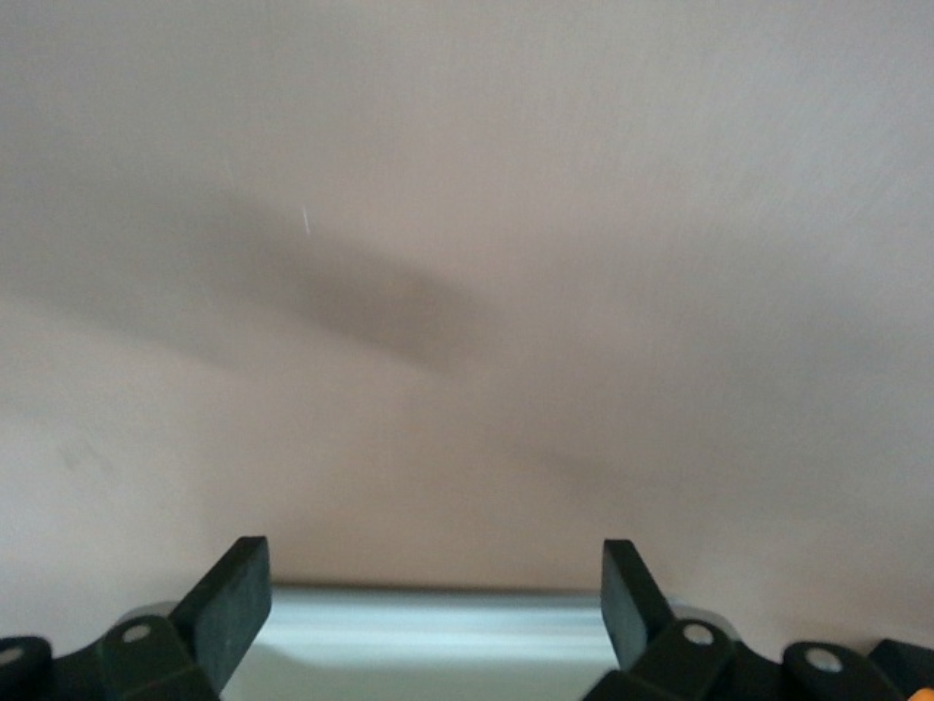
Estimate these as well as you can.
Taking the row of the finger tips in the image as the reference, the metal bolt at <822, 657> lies below it.
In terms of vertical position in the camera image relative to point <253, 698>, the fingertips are further up.
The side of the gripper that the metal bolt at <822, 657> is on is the right.
